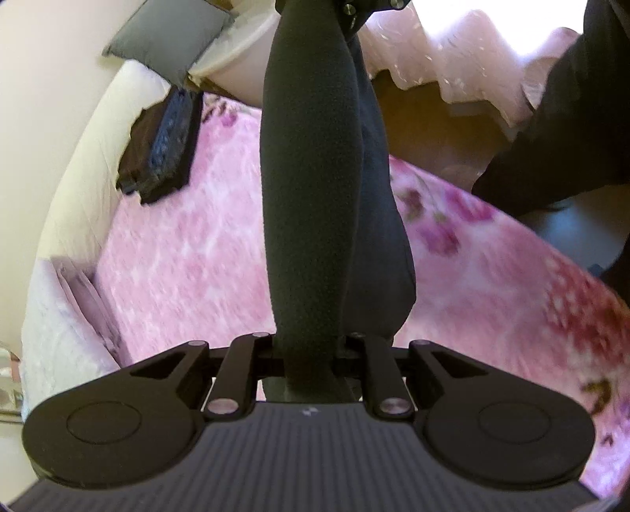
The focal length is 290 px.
(1) How far off is the pink rose-patterned bedspread at <189, 268> from whoever took this picture? Measure in metres.
Solution: 0.688
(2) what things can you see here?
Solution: gripper, dark green garment, bed with pink cover, folded dark clothes, pillows, grey cushion, sheer curtain, someone's dark-clothed leg
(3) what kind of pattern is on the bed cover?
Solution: it has a pink floral pattern with some darker flowers.
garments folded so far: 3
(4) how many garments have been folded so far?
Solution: 3 garments have been folded so far.
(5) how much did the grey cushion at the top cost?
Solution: i can't tell its price from a photo.
